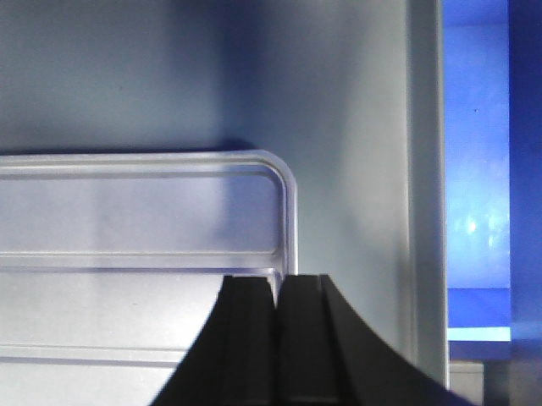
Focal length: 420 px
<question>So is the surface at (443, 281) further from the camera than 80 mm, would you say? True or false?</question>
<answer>true</answer>
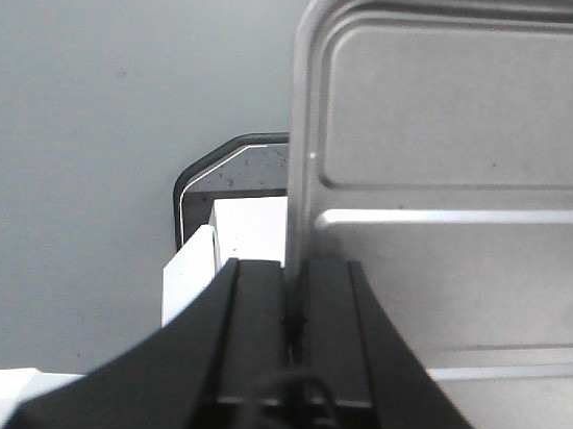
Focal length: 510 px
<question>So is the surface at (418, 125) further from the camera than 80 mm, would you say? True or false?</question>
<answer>true</answer>
